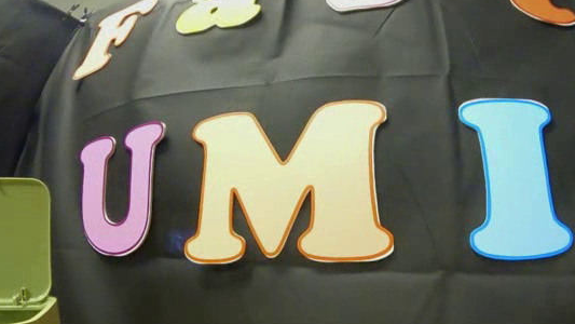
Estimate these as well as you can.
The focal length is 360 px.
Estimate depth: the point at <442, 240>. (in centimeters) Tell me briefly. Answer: The camera is separated from the point at <442, 240> by 46.4 cm.
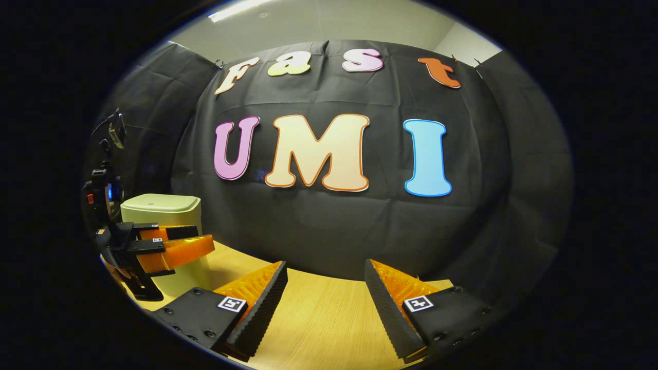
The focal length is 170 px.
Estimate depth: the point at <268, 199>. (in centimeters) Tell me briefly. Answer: The camera is separated from the point at <268, 199> by 58.3 cm.
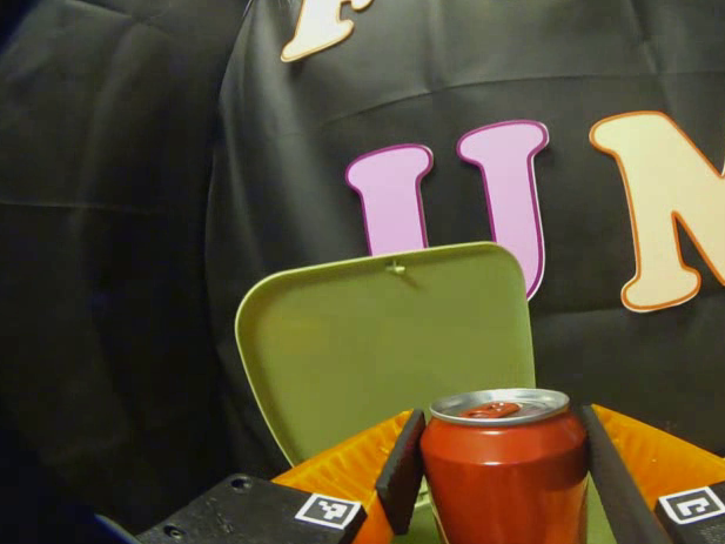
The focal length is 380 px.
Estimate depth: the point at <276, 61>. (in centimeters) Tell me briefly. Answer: The camera is separated from the point at <276, 61> by 59.4 cm.
